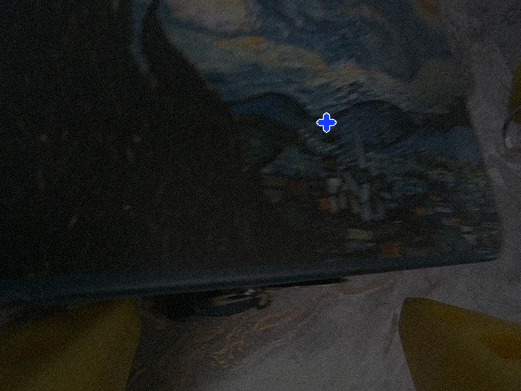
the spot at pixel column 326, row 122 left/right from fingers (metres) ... 0.013 right
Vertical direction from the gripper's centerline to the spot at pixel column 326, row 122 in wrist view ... up
